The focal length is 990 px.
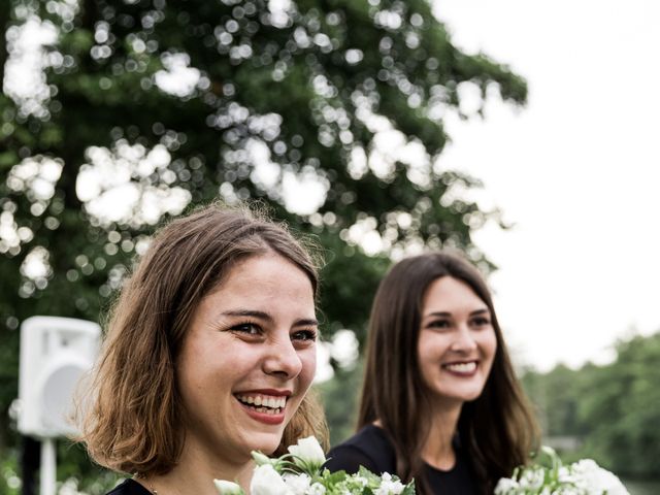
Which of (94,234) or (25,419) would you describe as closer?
(25,419)

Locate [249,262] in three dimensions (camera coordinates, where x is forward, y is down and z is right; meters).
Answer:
(2.12, 0.03, -0.17)

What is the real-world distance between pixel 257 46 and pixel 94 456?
10.7 meters

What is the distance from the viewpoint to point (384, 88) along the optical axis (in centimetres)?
1298

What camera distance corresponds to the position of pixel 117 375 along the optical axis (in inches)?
88.4

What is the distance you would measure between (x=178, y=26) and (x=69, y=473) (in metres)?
5.61

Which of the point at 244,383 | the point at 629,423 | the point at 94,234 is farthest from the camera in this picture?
the point at 629,423

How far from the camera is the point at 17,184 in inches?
461

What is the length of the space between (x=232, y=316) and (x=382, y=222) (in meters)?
11.1

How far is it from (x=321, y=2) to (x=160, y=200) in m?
3.15

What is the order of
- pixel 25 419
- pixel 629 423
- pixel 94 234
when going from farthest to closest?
pixel 629 423 > pixel 94 234 > pixel 25 419

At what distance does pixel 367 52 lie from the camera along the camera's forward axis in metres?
12.9

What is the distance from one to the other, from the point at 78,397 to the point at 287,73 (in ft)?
29.7

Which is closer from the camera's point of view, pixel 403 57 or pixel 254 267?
pixel 254 267

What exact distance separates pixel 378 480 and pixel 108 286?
9.92 meters

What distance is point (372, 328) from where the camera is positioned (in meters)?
4.02

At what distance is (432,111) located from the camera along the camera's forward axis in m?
13.5

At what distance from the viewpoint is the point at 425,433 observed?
3785 millimetres

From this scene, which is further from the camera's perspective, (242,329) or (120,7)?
(120,7)

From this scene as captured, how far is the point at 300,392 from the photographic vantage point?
207cm

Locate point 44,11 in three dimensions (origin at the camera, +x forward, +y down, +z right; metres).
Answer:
(10.98, -2.60, -3.15)

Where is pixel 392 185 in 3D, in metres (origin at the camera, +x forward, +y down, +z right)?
(13.20, -0.83, 0.83)

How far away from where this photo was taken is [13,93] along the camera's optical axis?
1197cm
